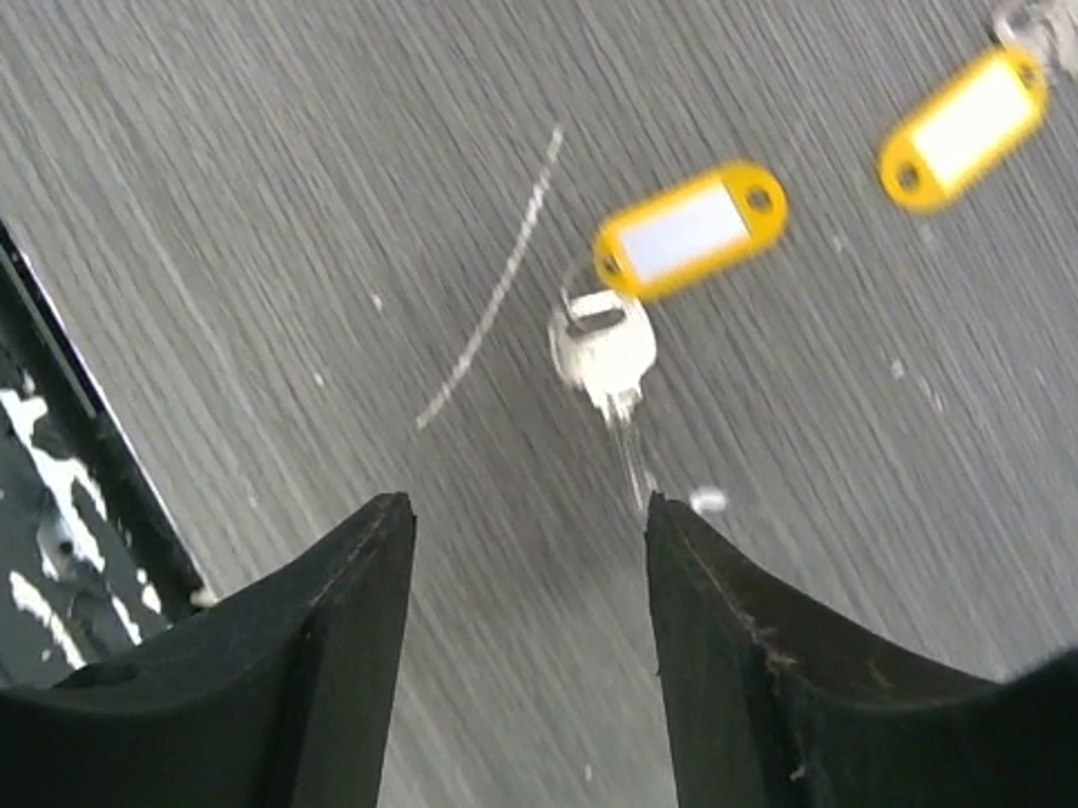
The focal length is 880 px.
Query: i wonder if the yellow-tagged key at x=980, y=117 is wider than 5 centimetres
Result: nope
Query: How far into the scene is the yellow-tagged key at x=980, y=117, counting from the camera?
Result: 212 millimetres
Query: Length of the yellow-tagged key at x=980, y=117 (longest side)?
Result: 50 millimetres
